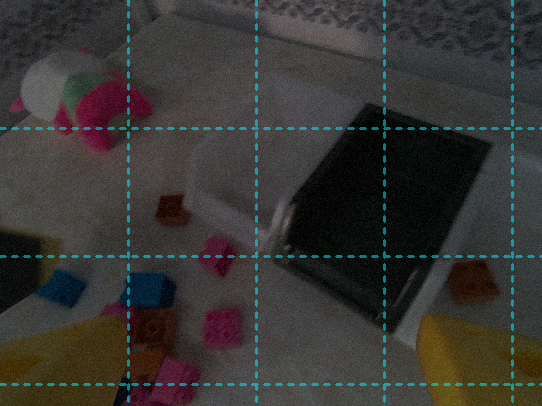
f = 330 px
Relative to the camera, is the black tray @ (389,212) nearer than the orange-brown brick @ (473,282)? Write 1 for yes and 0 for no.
0
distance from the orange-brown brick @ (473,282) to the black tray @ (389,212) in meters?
They're about 0.104 metres apart.
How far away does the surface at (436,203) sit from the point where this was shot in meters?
Roughly 0.348 metres from the viewpoint.
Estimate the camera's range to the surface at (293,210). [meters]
Around 0.288 metres.
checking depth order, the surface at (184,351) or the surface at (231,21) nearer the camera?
The surface at (184,351).
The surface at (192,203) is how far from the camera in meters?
0.355 metres.
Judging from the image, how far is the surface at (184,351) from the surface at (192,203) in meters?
It's about 0.146 metres.
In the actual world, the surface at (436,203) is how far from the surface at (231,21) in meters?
Just about 0.491 metres.
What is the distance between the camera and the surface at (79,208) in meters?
Maybe 0.426 metres.
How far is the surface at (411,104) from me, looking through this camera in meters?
Depth: 0.434 metres.
